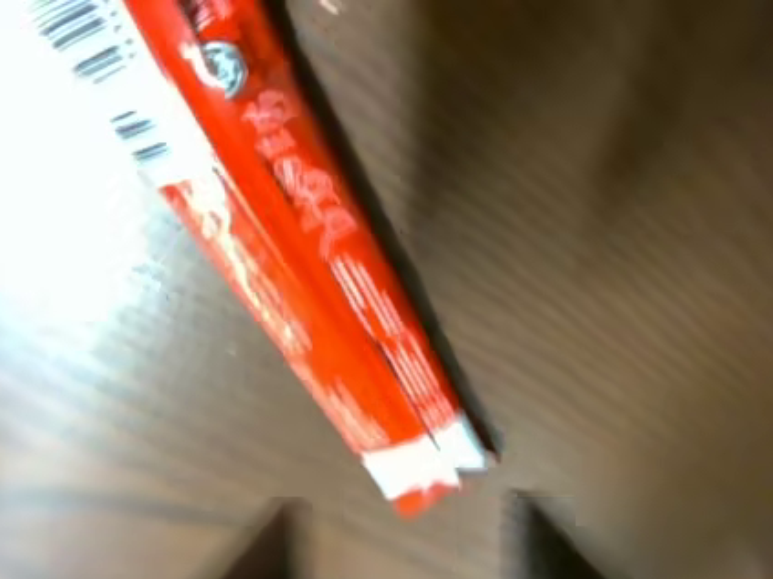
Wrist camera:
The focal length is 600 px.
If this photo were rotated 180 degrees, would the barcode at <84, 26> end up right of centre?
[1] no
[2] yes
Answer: 2
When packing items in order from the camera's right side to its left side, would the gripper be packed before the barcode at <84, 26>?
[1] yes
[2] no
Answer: 1
